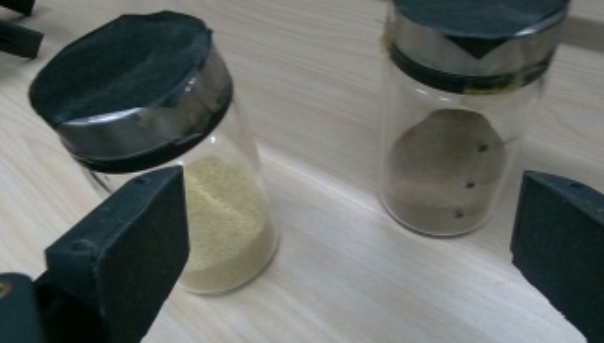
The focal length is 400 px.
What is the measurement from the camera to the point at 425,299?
6.74 inches

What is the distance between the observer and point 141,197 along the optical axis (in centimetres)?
7.4

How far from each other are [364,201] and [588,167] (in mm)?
119

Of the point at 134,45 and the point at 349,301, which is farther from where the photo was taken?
the point at 349,301

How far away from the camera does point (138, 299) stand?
0.070 metres

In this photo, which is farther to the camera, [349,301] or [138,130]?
[349,301]

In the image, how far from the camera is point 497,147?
0.465 ft

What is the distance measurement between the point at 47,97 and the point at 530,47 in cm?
13.7

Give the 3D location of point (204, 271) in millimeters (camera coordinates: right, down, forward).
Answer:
(-39, 40, 163)

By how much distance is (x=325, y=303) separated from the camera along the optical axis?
0.574 ft

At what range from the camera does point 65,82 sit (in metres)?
0.116

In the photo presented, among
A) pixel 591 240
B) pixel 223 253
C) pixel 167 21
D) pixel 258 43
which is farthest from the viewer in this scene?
pixel 258 43

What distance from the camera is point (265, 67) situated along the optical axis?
0.294 meters

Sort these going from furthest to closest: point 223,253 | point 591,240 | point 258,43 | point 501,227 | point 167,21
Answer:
point 258,43 → point 501,227 → point 223,253 → point 167,21 → point 591,240

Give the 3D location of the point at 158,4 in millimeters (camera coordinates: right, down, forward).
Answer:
(-136, -159, 381)

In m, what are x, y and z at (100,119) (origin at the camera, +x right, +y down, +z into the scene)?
(-0.052, -0.013, 0.104)

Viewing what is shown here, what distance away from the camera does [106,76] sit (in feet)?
0.375

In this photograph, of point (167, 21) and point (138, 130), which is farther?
point (167, 21)

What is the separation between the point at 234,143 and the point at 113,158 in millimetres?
37

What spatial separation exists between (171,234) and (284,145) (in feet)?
0.527

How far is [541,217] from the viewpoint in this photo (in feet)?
0.262

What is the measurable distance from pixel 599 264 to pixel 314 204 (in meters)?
0.149

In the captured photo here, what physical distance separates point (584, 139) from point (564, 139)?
11 mm
